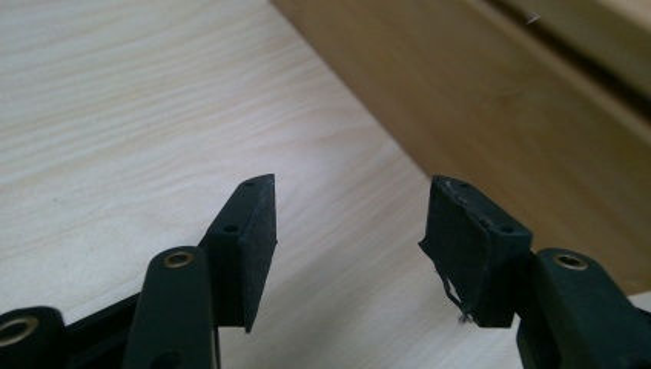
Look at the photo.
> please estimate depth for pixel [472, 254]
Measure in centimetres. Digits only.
8
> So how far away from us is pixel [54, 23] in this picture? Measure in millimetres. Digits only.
176
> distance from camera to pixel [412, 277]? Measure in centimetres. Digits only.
13
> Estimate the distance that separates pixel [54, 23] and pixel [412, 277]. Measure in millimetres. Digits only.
221
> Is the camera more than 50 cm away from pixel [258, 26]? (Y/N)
N
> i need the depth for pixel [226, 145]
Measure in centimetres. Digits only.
15
